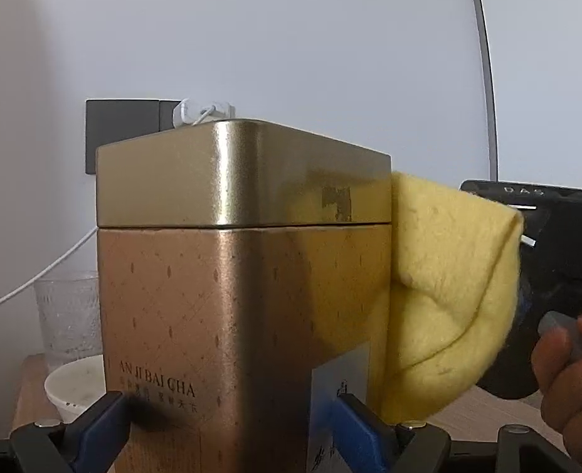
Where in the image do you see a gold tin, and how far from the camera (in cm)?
(237, 310), 10.7cm
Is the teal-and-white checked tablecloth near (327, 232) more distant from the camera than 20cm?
Teal-and-white checked tablecloth not visible.
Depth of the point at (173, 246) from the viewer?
Around 11.2cm.
